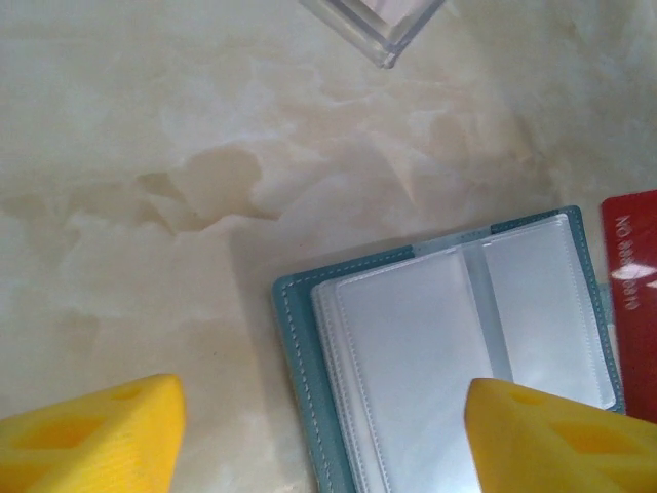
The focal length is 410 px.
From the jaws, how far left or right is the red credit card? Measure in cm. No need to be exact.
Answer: 8 to the right
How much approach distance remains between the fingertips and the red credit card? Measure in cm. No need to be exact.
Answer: 3
